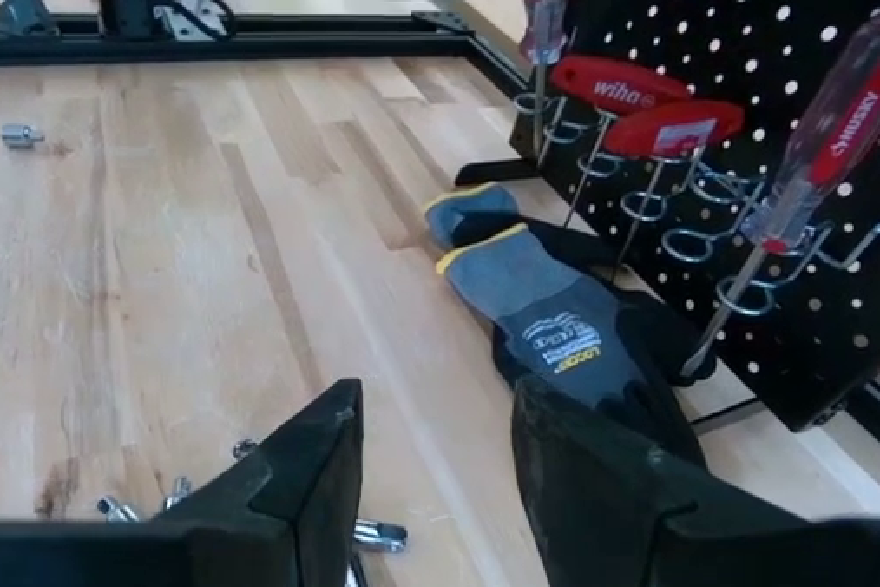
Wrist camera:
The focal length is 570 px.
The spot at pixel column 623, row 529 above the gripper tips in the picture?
No.
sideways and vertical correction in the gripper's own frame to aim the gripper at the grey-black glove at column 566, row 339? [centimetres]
Move 9.7 cm right and 7.6 cm down.
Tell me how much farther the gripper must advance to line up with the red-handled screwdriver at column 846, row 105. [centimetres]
I'd say 11.7 cm.
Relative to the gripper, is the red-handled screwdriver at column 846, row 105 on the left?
No
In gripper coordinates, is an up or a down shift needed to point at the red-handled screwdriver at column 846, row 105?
Go up.
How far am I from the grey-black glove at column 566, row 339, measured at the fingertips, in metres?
The grey-black glove at column 566, row 339 is 0.239 m away.
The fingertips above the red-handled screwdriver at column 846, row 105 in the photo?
No.
